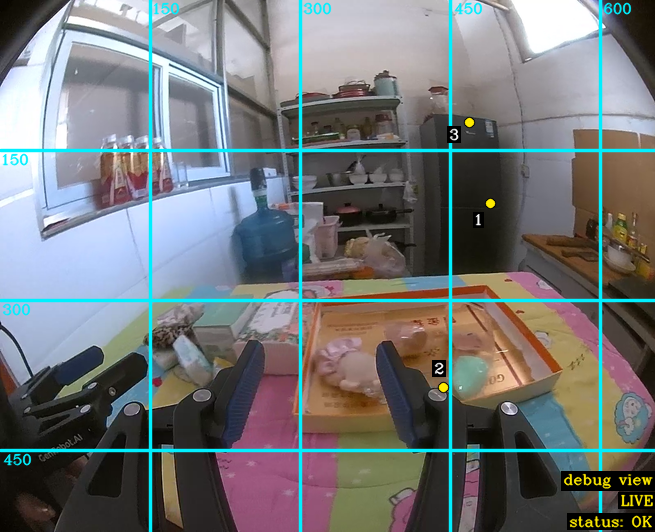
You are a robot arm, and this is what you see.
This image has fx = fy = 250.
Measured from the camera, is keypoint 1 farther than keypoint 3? Yes
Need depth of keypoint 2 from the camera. Somewhere near 238 millimetres.
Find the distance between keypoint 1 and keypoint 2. My estimate is 1896 millimetres.
